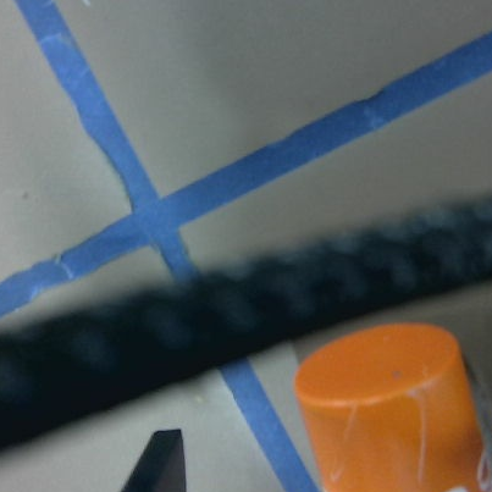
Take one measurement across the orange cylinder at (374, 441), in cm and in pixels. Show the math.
True size ≈ 4.2 cm
Opposite edges: (316, 456), (475, 417)
Size in the image = √((475 - 316)² + (456 - 417)²) = 164 px
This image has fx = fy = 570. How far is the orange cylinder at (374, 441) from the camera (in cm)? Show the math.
Distance = focal length × true size / size in the image = 570 × 4.2 / 164 = 14.6 cm
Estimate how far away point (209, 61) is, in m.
0.16
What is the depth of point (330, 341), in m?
0.18
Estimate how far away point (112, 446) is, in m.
0.18
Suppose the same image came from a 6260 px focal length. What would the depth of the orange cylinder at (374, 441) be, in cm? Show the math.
Distance = focal length × true size / size in the image = 6260 × 4.2 / 164 = 160.3 cm
